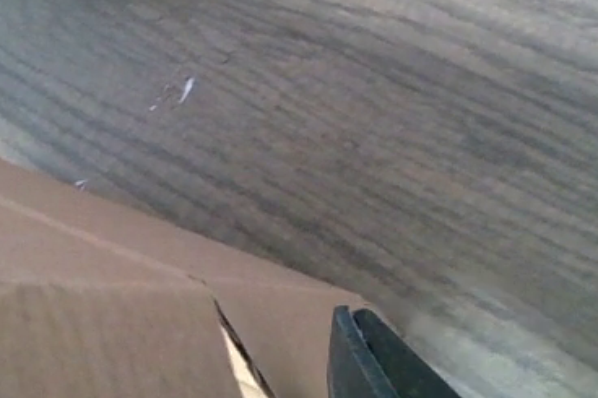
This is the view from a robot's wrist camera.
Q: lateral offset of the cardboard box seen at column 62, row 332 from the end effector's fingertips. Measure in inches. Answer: Approximately 0.7 in to the left.
